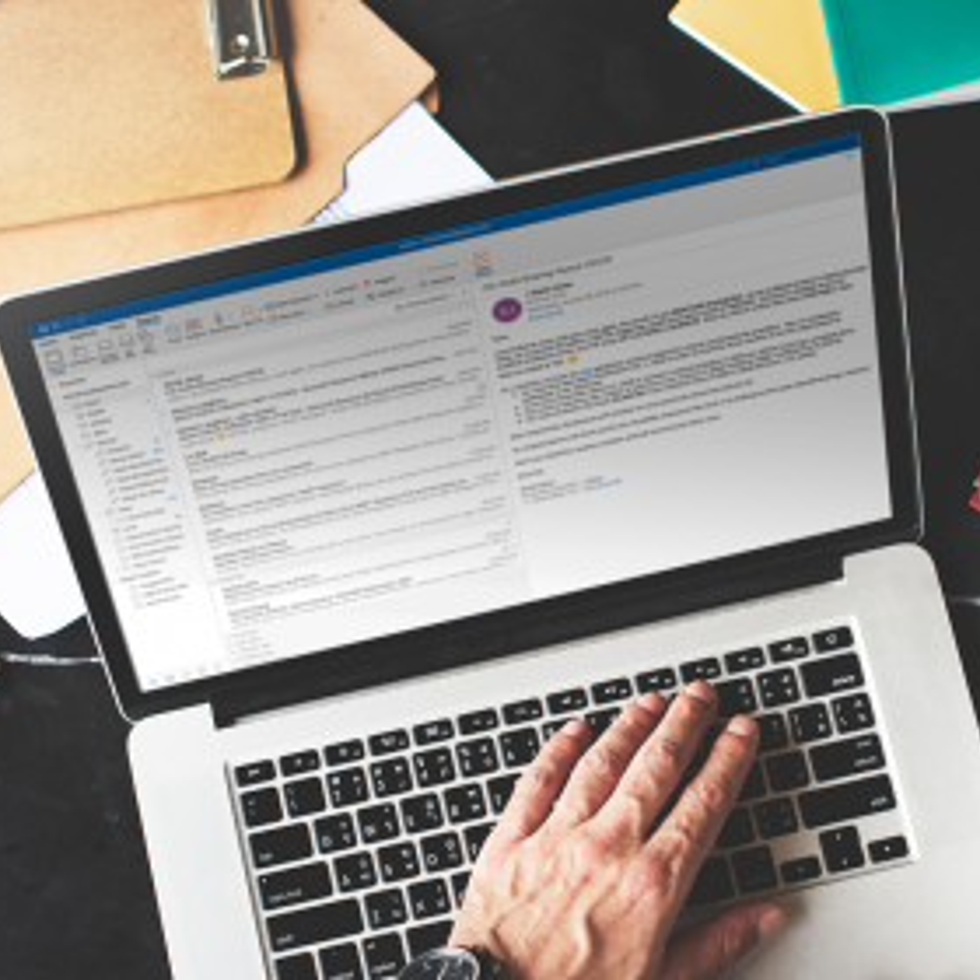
Input: From the camera, how far is the screen bezel? Answer in metres.
Output: 0.459 meters.
Input: Find the real distance, not the image one, between the laptop screen located at (477, 411) and the screen bezel located at (425, 222). Answer in metres.
Output: 0.072 meters.
Input: The spot at pixel (239, 572) from the spot at pixel (222, 505), distance? Answer in metres.
Output: 0.028 meters.
Input: What's the depth of the spot at pixel (222, 505) in this frame? Answer in metres.
Output: 0.499 meters.
